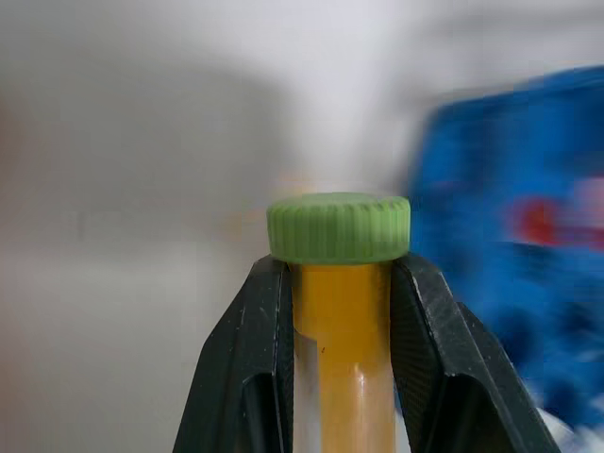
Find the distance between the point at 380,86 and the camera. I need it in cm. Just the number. 14.3
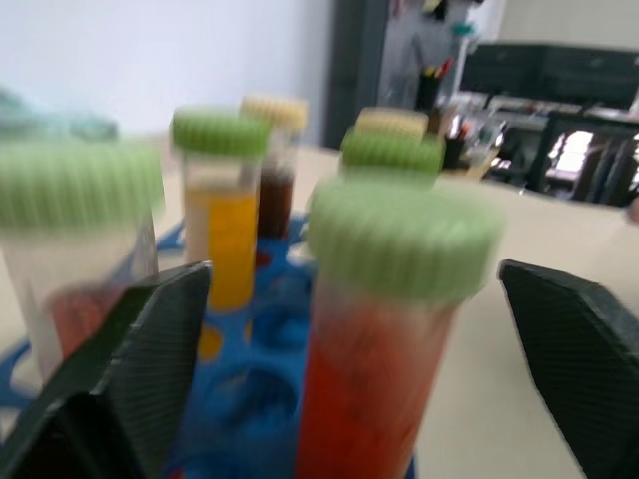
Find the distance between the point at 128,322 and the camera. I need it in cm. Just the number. 6.7
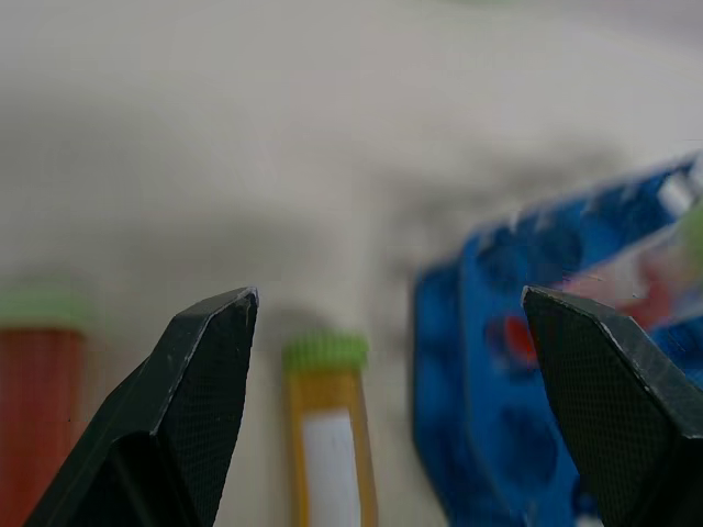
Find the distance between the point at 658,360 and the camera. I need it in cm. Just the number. 6.6
